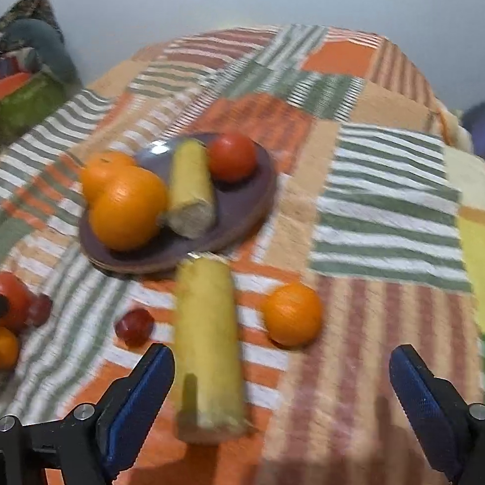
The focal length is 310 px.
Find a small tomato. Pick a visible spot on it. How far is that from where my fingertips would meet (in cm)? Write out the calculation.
Where the fingertips would meet: at (283, 354), depth ≈ 12.9 cm
Small tomato: at (233, 157), depth ≈ 24.6 cm
Ahead = object depth − fingertip depth = 24.6 − 12.9 = 11.7 cm
Right of the fingertips ≈ -4.2 cm
Down from the fingertips ≈ -13.2 cm
Straight-line distance = √(ahead² + right² + down²) = √(11.7² + (-4.2)² + (-13.2)²) = 18.1 cm
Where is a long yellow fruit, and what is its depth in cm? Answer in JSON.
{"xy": [208, 343], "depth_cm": 15.1}
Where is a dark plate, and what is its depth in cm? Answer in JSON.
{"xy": [255, 199], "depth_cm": 23.8}
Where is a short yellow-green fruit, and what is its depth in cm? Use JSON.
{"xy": [189, 187], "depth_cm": 22.1}
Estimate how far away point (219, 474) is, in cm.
12.6
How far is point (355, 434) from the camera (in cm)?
14.6
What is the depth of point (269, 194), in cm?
23.5
